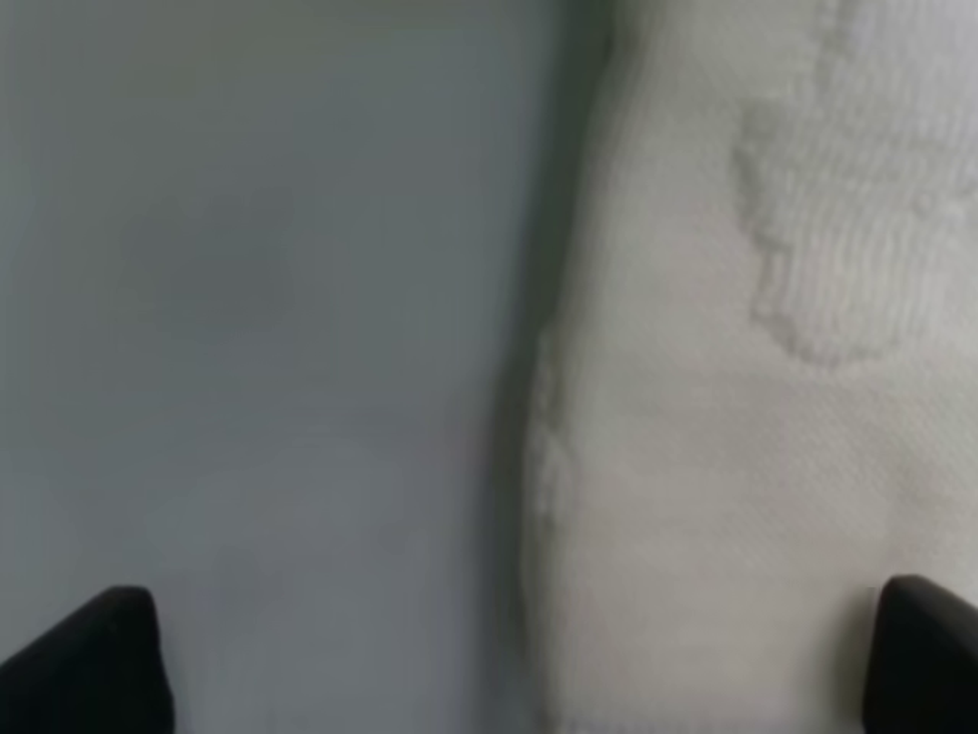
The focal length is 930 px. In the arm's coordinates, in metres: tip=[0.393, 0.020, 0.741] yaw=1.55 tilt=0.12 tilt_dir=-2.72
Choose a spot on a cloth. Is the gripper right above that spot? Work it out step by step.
Cloth: pixel (755, 413)
Spot straight below the gripper: (511, 599)
Offset right in the picture ~ 0.030 m
Offset up in the picture ~ 0.025 m
Picture right, in the arm's axes = (cos(yaw), sin(yaw)) = (cos(1.55), sin(1.55)) = (0.021, 1.000)
Picture up, in the arm's axes = (-sin(yaw), cos(yaw)) = (-1.000, 0.021)
Move = offset right * picture right + offset up * picture up = 0.030 * (0.021, 1.000) + 0.025 * (-1.000, 0.021) = (-0.024, 0.031) m
Goal = tip + move = (0.393, 0.020) + (-0.024, 0.031) = (0.369, 0.051) m
Length of the move = sqrt((-0.024)**2 + 0.031**2) = 0.039 m
Lined up (within 0.02 m)? 0.039 >= 0.02, so no
